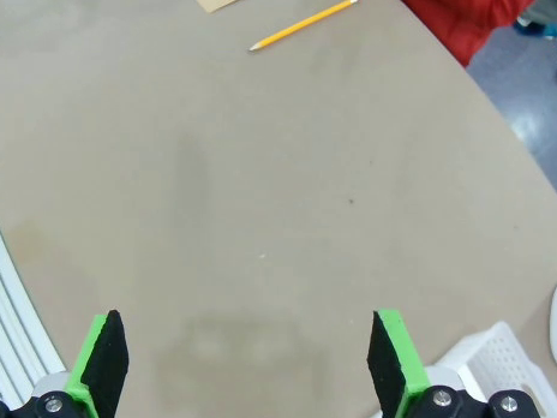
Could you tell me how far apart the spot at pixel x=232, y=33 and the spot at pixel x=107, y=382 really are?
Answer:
Just about 485 millimeters.
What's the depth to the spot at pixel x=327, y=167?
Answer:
475 millimeters, roughly.
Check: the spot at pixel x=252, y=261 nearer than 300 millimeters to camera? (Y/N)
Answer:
N
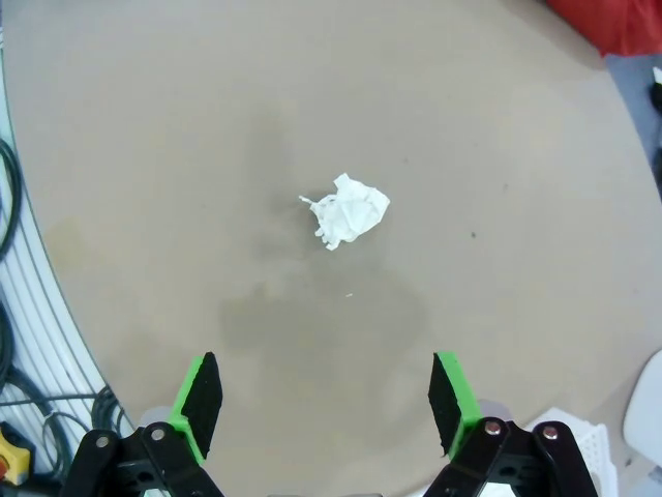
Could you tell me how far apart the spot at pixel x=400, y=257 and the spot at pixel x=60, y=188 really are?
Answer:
Just about 307 millimeters.
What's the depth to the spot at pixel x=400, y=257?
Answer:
294 millimeters, roughly.
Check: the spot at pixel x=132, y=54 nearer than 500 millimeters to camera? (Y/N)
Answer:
Y
